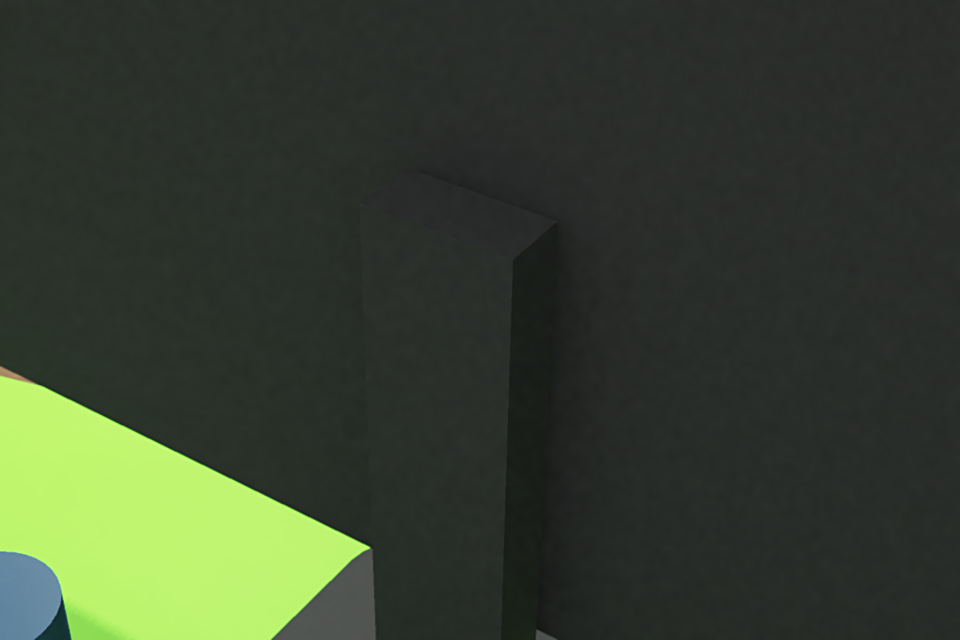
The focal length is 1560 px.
- From the camera's point of view, which is nearer: the spot at pixel (368, 627) or the spot at pixel (523, 602)?
- the spot at pixel (523, 602)
- Q: distance between the spot at pixel (922, 37) and the spot at pixel (450, 589)?
- 26.3 cm
- Would you say the spot at pixel (323, 513) is behind the spot at pixel (922, 37), depth-wise, from the camera's view?
- yep
- What's the spatial distance between the spot at pixel (50, 31) and the spot at pixel (399, 598)?
- 23.9 cm
- How far does the camera sit from the spot at pixel (399, 598)?
- 56.4 cm
- Depth of the spot at pixel (50, 31) from the viewer?
- 55.6 cm
